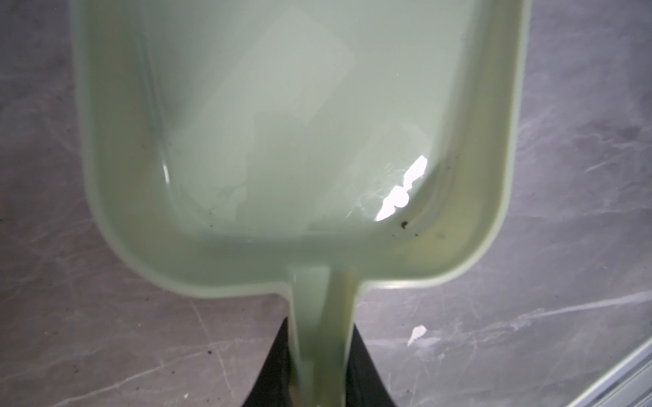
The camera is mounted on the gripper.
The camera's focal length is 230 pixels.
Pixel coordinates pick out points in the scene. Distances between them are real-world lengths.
Between the point at [424, 368] and the point at [515, 381], the distance is 63 millimeters.
For the point at [345, 346] versus the point at [515, 381], closer to the camera is the point at [345, 346].
The point at [558, 312] has a depth from the camera of 128 millimeters.
In this photo, of the point at [495, 294] and the point at [62, 109], the more distant one is the point at [495, 294].
Relative to the camera, the point at [259, 302] sits at a depth of 111 millimeters.
The depth at the point at [424, 368] is 131 millimeters.
